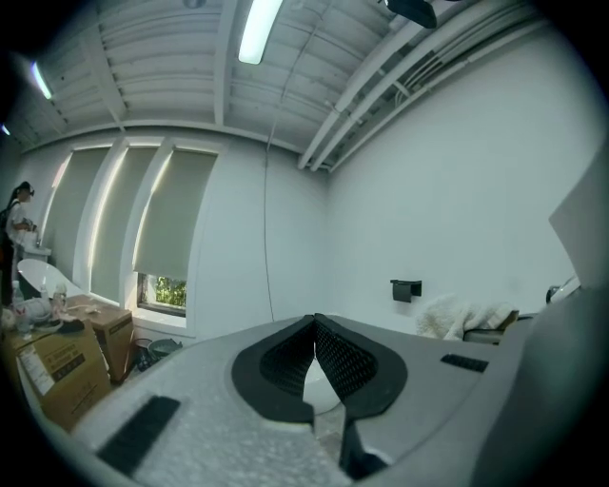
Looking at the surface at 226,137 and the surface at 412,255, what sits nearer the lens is the surface at 412,255.
